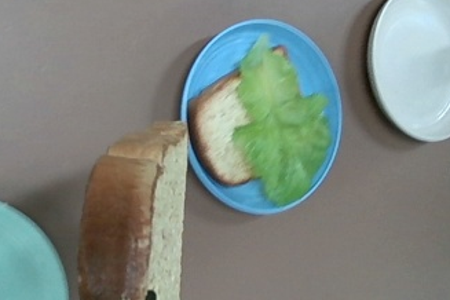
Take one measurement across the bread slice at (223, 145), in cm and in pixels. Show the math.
Physical span ≈ 10.2 cm
Endpoints: (213, 84), (230, 184)
Span in the image = √((230 - 213)² + (184 - 84)²) = 101 px
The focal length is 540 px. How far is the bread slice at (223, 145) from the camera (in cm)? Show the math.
Depth = focal length · physical span / span in the image = 540 · 10.2 / 101 = 54.5 cm
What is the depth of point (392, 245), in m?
0.656
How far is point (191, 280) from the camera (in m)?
0.535
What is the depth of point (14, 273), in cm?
45.5
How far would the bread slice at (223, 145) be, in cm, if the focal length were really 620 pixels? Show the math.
Depth = focal length · physical span / span in the image = 620 · 10.2 / 101 = 62.6 cm
